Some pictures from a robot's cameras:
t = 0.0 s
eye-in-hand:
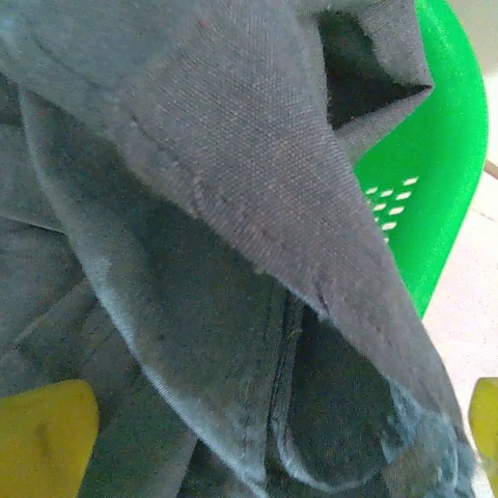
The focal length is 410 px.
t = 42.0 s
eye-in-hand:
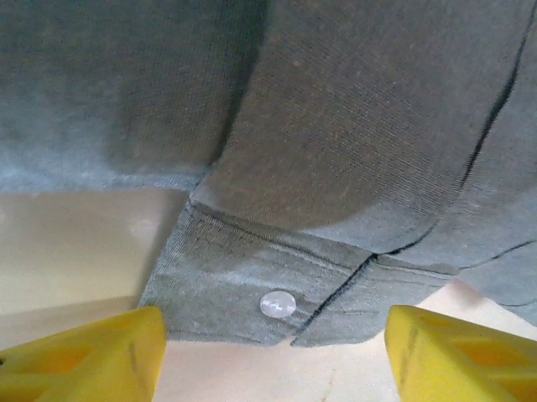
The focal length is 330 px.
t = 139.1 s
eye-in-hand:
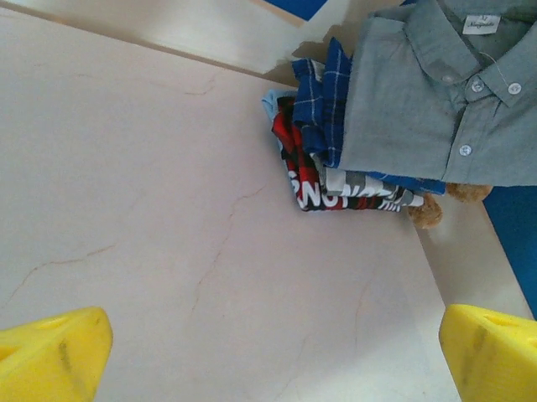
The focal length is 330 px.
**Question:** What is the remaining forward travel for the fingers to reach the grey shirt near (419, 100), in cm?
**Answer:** 33.4 cm

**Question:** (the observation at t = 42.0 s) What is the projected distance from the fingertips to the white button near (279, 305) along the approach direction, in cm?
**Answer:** 1.5 cm

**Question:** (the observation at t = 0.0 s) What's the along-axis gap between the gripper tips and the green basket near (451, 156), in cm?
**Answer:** 8.7 cm

